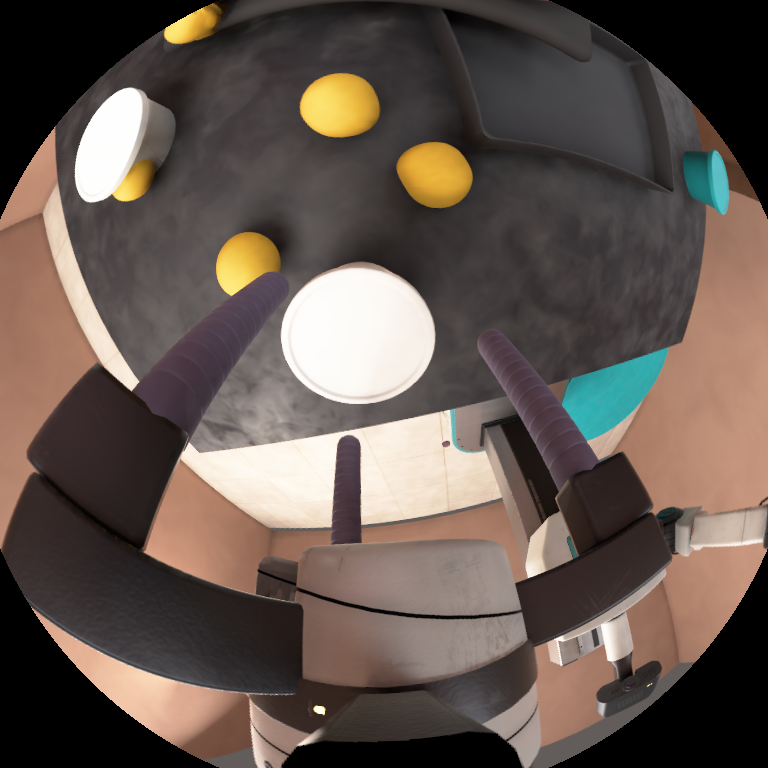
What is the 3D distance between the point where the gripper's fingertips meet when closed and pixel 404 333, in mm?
36

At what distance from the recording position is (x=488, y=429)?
2.846 feet

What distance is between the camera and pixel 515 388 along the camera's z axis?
0.304 ft

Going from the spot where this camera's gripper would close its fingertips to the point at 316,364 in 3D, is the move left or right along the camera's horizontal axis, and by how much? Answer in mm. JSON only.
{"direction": "left", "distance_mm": 41}

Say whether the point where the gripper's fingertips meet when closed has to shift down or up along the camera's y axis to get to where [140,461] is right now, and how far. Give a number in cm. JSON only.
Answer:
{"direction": "down", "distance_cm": 2.4}

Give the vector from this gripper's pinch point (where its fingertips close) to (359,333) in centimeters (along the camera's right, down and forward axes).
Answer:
(-1.0, -2.0, 2.0)

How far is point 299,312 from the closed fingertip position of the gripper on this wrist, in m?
0.058

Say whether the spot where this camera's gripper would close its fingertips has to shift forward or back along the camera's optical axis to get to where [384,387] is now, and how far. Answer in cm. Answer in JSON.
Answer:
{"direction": "forward", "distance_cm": 4.9}

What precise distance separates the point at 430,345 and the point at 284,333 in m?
0.098

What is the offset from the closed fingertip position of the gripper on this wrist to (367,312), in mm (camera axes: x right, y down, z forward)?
(-4, -32, 11)

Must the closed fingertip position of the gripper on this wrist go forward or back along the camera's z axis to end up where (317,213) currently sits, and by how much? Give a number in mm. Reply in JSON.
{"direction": "forward", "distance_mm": 27}

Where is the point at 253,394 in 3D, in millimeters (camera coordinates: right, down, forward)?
(-160, 13, 280)

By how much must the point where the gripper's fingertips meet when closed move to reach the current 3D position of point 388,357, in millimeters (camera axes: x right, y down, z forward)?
(9, -6, 33)

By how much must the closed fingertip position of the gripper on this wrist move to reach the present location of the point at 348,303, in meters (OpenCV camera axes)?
(-0.015, -0.037, 0.007)

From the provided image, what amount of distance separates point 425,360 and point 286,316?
9.8cm

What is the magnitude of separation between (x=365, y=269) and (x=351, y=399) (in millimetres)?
99

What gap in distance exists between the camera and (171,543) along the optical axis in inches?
40.94

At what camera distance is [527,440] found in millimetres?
780

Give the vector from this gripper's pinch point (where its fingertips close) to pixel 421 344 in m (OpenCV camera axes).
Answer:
(0.032, -0.015, 0.027)

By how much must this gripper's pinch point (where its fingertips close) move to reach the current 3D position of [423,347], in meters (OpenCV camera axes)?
(0.033, -0.013, 0.029)
